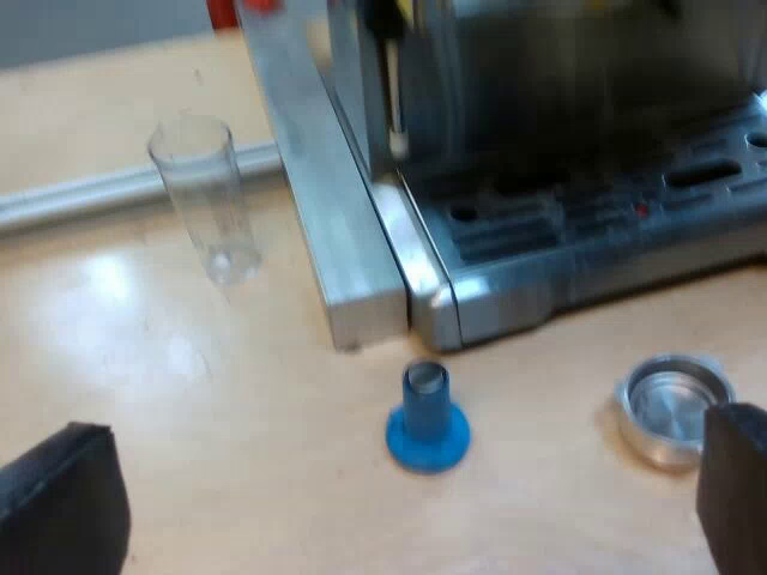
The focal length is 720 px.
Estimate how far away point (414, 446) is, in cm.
41.9
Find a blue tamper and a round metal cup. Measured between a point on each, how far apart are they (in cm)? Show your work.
Blue tamper: at (427, 430), depth ≈ 40.8 cm
Round metal cup: at (666, 394), depth ≈ 42.7 cm
Offset in the image plane ≈ 14.2 cm
Depth offset = 42.7 − 40.8 = 1.9 cm
Total distance = √(offset in the image plane² + depth offset²) = √(14.2² + 1.9²) = 14.3 cm
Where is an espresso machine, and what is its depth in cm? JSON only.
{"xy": [544, 158], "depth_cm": 52.1}
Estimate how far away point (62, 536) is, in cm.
9.9
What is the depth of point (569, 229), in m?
0.472
